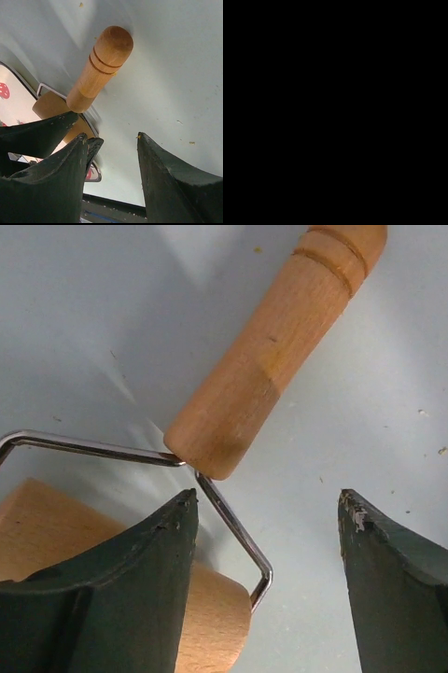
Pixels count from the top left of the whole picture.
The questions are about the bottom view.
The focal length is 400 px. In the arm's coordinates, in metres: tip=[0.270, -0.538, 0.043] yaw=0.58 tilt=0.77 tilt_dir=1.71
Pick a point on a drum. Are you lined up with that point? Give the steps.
Drum: pixel (49, 523)
Going straight down, the gripper lands at: (242, 482)
Offset right in the picture ~ -0.070 m
Offset up in the picture ~ 0.002 m
Picture right, in the arm's axes = (cos(yaw), sin(yaw)) = (cos(0.58), sin(0.58)) = (0.836, 0.548)
Picture up, in the arm's axes = (-sin(yaw), cos(yaw)) = (-0.548, 0.836)
Move = offset right * picture right + offset up * picture up = -0.070 * (0.836, 0.548) + 0.002 * (-0.548, 0.836) = (-0.060, -0.037) m
New position = tip + move = (0.270, -0.538) + (-0.060, -0.037) = (0.210, -0.575) m
Length of the move = sqrt((-0.060)**2 + (-0.037)**2) = 0.070 m
Lined up (within 0.02 m)? 0.070 >= 0.02, so no
